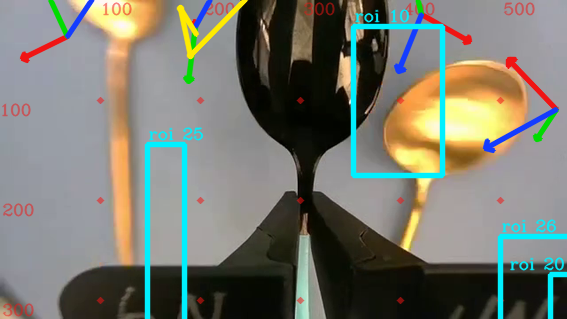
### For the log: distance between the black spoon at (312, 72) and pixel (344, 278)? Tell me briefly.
About 2 inches apart.

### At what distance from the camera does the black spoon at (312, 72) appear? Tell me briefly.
Looks like 3 inches.

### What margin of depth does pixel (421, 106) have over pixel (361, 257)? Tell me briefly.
Roughly 2 inches.

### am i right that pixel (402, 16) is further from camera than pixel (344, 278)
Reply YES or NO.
YES

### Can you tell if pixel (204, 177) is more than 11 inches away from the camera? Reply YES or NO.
NO

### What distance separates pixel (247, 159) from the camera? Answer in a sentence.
Its depth is about 6 inches.

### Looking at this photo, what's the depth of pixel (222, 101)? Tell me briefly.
About 6 inches.

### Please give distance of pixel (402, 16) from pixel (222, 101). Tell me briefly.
About 4 inches.

